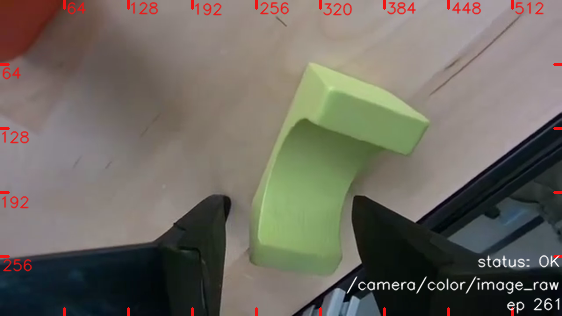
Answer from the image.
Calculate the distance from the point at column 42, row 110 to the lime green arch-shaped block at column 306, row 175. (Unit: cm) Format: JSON {"result_cm": 8.2}
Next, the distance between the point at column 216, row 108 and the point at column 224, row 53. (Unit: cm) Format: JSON {"result_cm": 1.7}
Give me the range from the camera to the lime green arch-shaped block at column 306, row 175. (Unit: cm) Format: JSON {"result_cm": 9.1}
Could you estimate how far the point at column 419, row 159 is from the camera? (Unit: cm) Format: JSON {"result_cm": 10.4}
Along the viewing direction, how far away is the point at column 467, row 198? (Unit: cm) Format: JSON {"result_cm": 11.5}
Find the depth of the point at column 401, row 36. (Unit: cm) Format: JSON {"result_cm": 8.3}
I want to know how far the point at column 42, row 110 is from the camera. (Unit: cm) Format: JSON {"result_cm": 8.4}
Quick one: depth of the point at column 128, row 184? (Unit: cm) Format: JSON {"result_cm": 9.9}
